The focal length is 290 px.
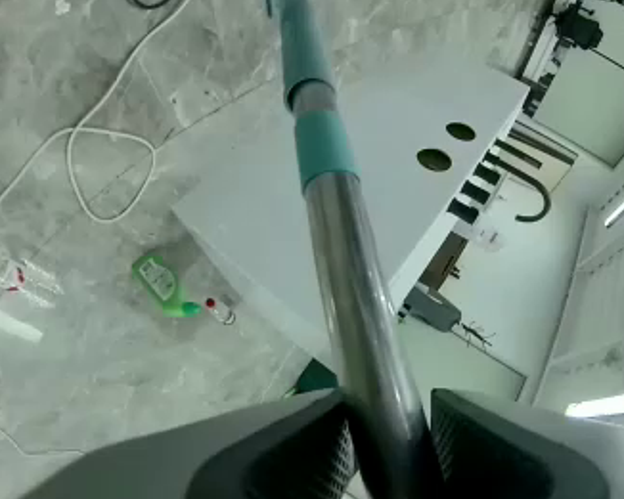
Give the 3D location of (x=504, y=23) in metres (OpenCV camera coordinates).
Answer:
(1.629, -2.160, 1.869)

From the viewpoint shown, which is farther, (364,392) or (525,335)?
(525,335)

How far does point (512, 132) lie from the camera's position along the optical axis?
169.81 inches

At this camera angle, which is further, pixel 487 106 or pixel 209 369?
pixel 209 369

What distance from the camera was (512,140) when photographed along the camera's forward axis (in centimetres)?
428.9

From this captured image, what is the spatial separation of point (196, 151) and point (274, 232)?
300mm

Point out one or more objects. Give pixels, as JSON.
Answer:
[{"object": "metal pole", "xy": [353, 324]}, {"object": "teal collar", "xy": [320, 140]}]

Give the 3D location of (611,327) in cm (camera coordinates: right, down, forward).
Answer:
(352.6, 98.7, 221.0)

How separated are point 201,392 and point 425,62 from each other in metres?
2.010

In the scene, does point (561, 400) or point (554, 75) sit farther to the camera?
point (554, 75)

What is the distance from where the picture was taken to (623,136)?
309.8 centimetres

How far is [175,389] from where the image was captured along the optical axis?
4.169 feet

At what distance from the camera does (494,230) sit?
4.208 m

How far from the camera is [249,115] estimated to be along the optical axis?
78.6 centimetres

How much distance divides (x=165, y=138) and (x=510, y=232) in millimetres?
5165

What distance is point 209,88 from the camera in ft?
2.130

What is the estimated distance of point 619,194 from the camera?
3459 mm

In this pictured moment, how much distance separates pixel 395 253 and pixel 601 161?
20.678ft
